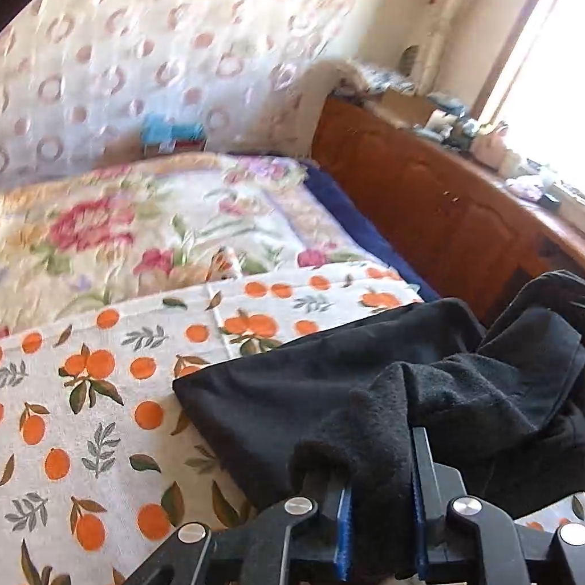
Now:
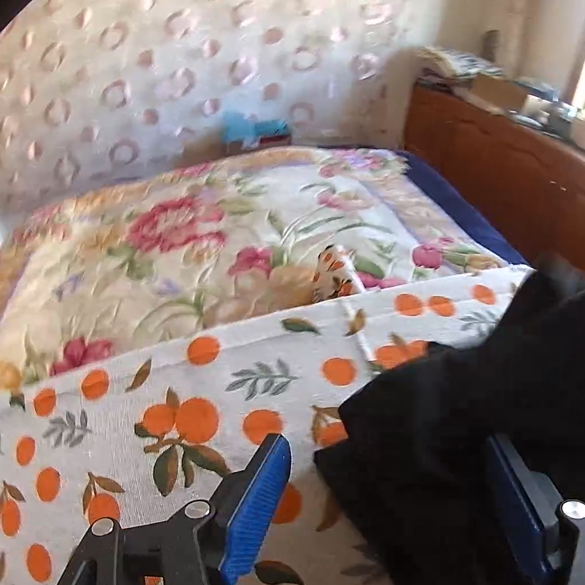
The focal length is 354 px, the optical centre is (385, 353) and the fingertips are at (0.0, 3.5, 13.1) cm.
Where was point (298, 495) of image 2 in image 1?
[161, 411]
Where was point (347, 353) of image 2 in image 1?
[205, 321]
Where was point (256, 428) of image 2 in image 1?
[138, 369]
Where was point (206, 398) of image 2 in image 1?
[107, 350]
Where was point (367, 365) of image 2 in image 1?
[217, 330]
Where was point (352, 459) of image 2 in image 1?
[196, 388]
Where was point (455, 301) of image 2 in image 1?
[293, 287]
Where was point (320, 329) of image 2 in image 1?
[188, 305]
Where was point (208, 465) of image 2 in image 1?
[105, 392]
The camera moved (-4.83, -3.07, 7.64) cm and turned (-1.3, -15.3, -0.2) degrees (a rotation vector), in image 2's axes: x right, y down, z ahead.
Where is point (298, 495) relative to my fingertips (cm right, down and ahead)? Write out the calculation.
Same point in image 1: (161, 411)
Lens distortion: large, but it mostly cancels out here
Corrected for the turn = (161, 411) rotated by (1.3, 15.3, 0.2) degrees = (277, 396)
Parallax in y = 396 − 495 = -99 px
Pixels from centre = 396 − 353 = 43 px
Depth = (focal length × move down − pixels from centre × move ahead) ÷ parallax = (354 × (-3.07) − 43 × 7.64) ÷ (-99) = (-1086.78 − 328.52) ÷ (-99) = -1415.3 ÷ (-99) = 14.3 cm
Right of the camera ≈ -3.8 cm
Down from the camera ≈ 6.3 cm
From the fingertips = (right, down, depth) − fingertips = (-3.8, 6.3, 14.3) − (0.0, 3.5, 13.1) = (-3.8, 2.8, 1.2) cm
Between the fingers? no
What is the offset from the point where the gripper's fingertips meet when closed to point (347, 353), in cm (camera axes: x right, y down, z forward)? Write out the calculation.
Same point in image 1: (205, 321)
Lens distortion: too large to triangulate
Estimated depth ≈ 19.9 cm
Right of the camera = (x − centre x) × depth ÷ focal length = (347 − 385) × 19.9 ÷ 354 = -2.1 cm
Down from the camera = (y − centre y) × depth ÷ focal length = (353 − 353) × 19.9 ÷ 354 = 0.0 cm
From the fingertips = (right, down, depth) − fingertips = (-2.1, 0.0, 19.9) − (0.0, 3.5, 13.1) = (-2.1, -3.5, 6.8) cm
Between the fingers? no
